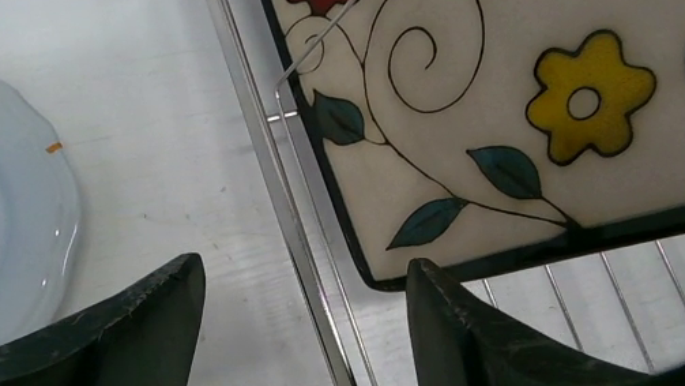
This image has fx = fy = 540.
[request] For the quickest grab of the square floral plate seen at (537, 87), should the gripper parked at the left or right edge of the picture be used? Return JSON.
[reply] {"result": "right"}
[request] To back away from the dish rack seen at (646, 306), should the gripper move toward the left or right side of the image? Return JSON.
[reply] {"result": "left"}
